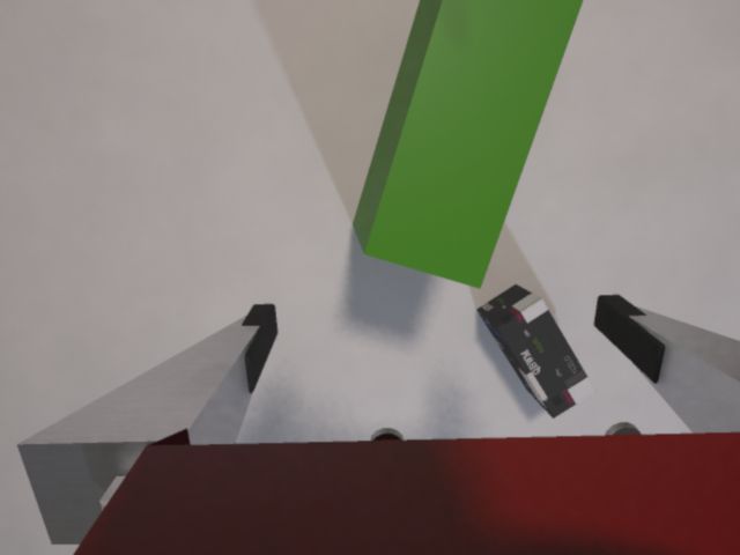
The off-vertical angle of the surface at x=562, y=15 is 90°.
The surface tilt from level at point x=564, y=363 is 0°.
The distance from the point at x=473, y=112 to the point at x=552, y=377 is 21.1cm.
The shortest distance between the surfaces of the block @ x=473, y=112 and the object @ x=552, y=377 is 6.8cm.
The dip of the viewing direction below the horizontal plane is 78°.
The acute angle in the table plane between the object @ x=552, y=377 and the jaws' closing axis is 58°.
